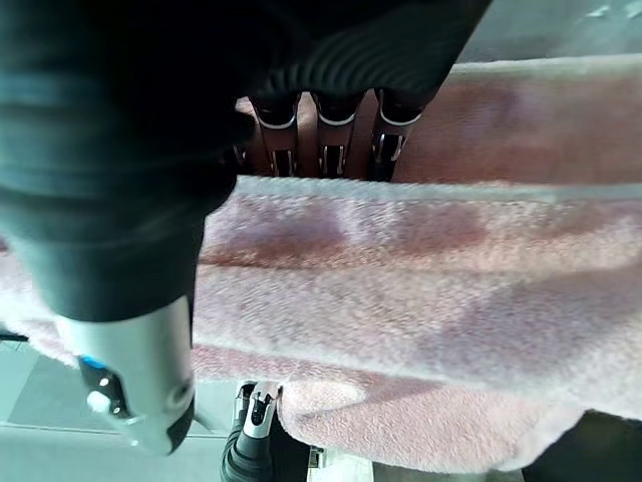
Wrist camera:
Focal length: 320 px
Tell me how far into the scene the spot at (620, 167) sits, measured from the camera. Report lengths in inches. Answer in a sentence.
In this image, the depth of the spot at (620, 167) is roughly 4.3 inches.
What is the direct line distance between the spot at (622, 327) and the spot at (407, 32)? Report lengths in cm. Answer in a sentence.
The spot at (407, 32) lies at a distance from the spot at (622, 327) of about 11.1 centimeters.
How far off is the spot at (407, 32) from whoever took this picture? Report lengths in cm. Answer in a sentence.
Looking through the camera, the spot at (407, 32) is about 7.7 centimeters away.
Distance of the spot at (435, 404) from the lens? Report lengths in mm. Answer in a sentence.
The spot at (435, 404) lies at roughly 167 millimeters from the camera.
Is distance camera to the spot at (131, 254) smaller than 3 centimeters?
no
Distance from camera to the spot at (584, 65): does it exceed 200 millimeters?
no
